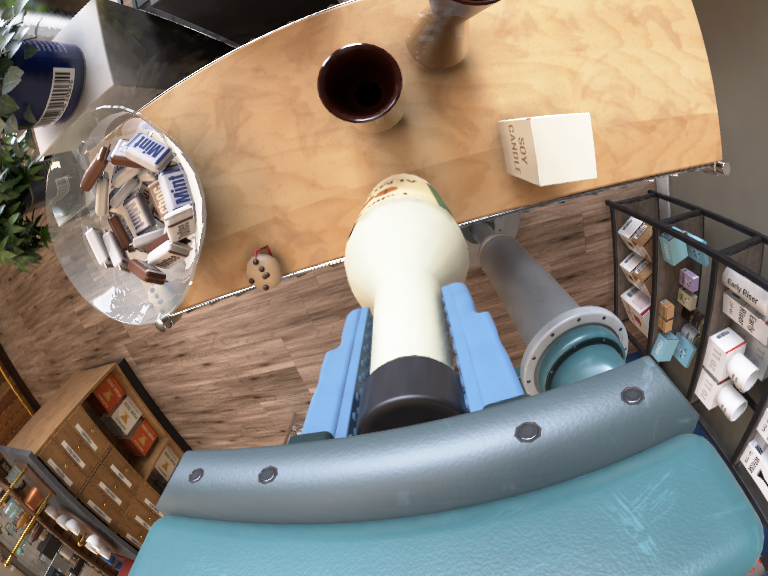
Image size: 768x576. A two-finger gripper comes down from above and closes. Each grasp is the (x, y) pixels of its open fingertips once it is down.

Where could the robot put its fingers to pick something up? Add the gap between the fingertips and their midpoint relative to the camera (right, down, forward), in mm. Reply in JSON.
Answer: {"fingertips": [[543, 104], [560, 188]], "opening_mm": 82, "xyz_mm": [157, -131, 282]}

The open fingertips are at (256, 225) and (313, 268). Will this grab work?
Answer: No

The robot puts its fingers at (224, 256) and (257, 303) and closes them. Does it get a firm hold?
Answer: No

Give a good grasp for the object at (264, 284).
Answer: [[245, 249], [286, 287]]

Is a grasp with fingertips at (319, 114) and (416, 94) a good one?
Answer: Yes

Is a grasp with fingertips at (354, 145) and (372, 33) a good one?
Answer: Yes

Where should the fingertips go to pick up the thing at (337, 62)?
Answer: [[320, 119], [408, 60]]

